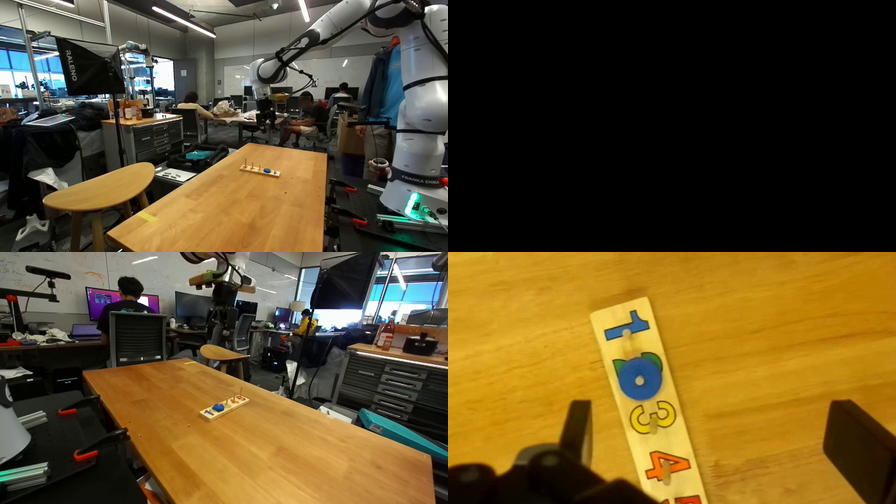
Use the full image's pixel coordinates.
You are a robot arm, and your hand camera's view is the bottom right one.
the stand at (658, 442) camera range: 0.399 metres
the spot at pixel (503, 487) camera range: 0.107 metres
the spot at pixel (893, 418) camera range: 0.405 metres
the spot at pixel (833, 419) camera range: 0.164 metres
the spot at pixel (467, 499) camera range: 0.093 metres
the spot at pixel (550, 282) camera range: 0.378 metres
